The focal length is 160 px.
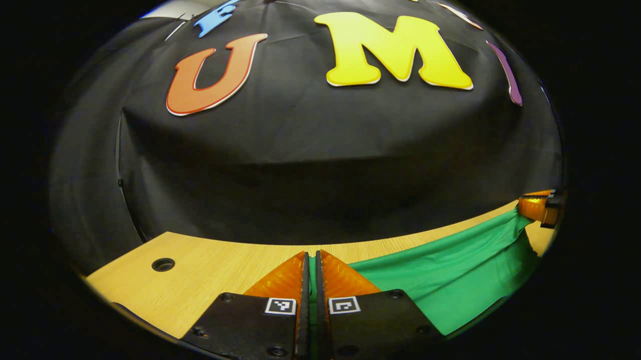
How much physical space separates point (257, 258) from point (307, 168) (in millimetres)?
219

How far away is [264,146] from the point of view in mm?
285

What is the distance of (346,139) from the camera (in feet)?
0.92

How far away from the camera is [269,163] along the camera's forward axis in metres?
0.29

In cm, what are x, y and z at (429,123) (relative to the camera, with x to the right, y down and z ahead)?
(23.4, -14.2, 26.3)

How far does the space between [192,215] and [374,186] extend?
0.46 metres

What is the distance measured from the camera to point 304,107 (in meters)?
0.27

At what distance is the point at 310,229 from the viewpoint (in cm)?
32.7

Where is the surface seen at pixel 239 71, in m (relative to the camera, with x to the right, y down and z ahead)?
(-0.183, -0.287, 0.247)

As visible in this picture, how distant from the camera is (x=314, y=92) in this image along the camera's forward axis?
26.4 centimetres

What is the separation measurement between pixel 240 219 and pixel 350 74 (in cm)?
43.2

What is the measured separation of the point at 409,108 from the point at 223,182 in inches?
17.13

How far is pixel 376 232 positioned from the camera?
325 millimetres

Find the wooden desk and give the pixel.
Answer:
(215, 260)

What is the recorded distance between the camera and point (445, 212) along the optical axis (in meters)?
0.32

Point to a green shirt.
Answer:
[450,280]
